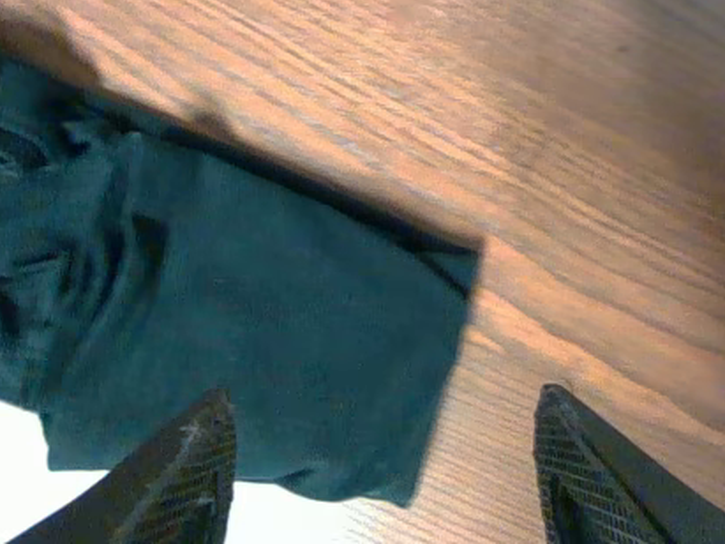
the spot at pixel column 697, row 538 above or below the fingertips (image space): below
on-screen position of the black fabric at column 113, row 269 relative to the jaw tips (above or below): above
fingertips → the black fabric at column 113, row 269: 23.0 centimetres
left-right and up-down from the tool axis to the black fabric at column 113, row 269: left by 13.3 centimetres; down by 6.7 centimetres
